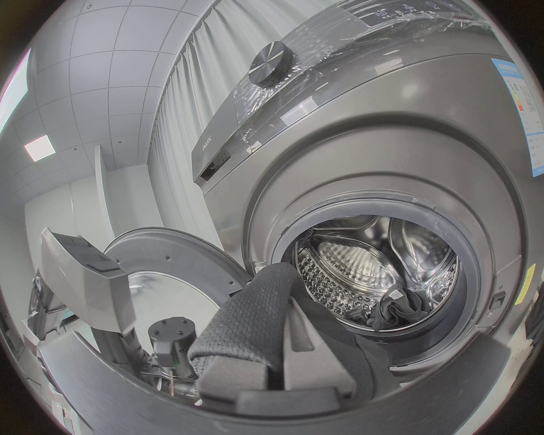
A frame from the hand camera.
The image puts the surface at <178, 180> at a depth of 1.78 meters.
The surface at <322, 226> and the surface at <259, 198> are 0.34 meters apart.
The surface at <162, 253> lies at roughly 0.24 meters from the camera.
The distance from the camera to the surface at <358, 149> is 0.12 meters.
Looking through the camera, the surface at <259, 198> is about 0.23 meters away.
